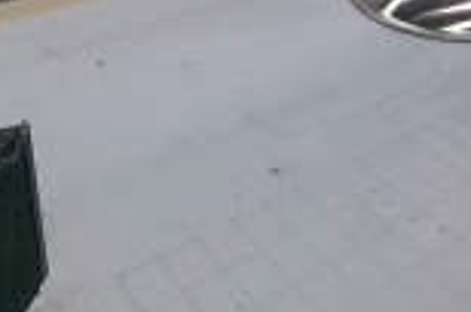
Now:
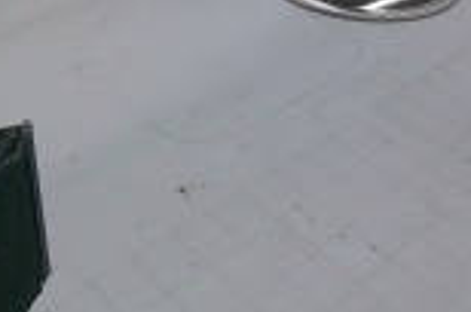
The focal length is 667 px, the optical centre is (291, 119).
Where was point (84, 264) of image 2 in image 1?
[190, 223]
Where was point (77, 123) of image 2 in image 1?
[185, 112]
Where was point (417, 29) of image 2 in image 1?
out of view
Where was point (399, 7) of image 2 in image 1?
out of view
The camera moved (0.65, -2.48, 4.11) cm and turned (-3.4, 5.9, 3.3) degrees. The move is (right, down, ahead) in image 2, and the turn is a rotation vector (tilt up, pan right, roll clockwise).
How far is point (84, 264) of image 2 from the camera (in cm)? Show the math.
Same point in image 1: (190, 223)
Lens distortion: small
Corrected for the turn = (190, 223) rotated by (3.4, -5.9, -3.3) degrees = (125, 192)
Parallax in y = 192 - 264 = -72 px
Pixels from centre = 192 - 119 = 73 px
Depth = (focal length * move down - pixels from centre * move ahead) / parallax = (667 * (-2.48) - 73 * 4.11) / (-72) = (-1654.16 - 300.03) / (-72) = -1954.19 / (-72) = 27.1 cm
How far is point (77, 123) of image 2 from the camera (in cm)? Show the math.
Same point in image 1: (185, 112)
Lens distortion: small
Corrected for the turn = (185, 112) rotated by (3.4, -5.9, -3.3) degrees = (111, 80)
Parallax in y = 80 - 123 = -43 px
Pixels from centre = 80 - 119 = -39 px
Depth = (focal length * move down - pixels from centre * move ahead) / parallax = (667 * (-2.48) - (-39) * 4.11) / (-43) = (-1654.16 - (-160.29)) / (-43) = -1493.87 / (-43) = 34.7 cm
